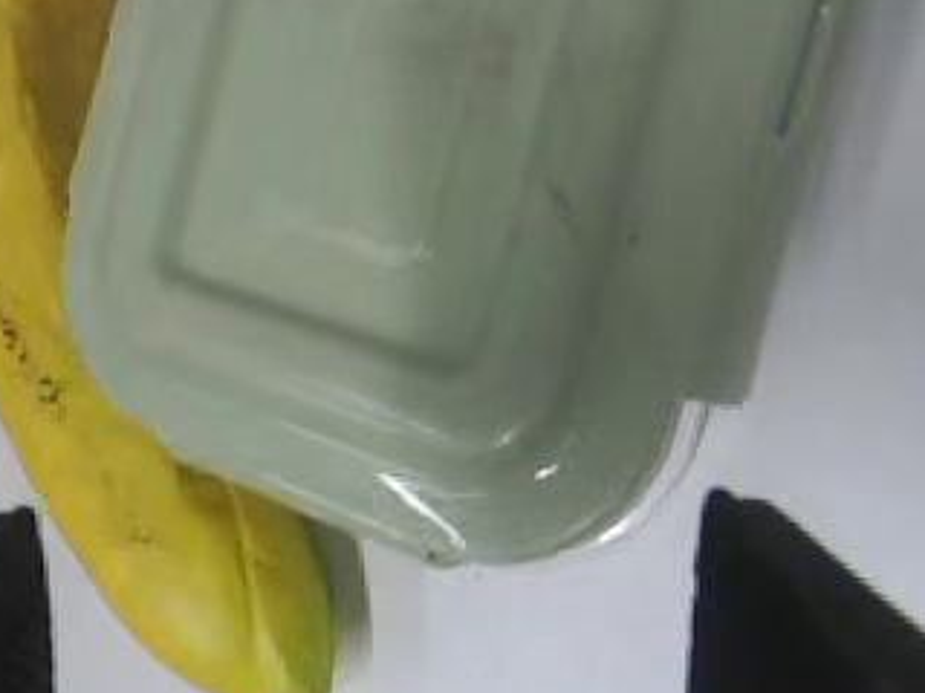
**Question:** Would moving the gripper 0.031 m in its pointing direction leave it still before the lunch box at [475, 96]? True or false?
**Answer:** true

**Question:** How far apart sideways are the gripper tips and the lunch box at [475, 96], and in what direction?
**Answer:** right by 0.015 m

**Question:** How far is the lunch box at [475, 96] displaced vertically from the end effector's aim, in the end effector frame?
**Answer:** up by 0.023 m

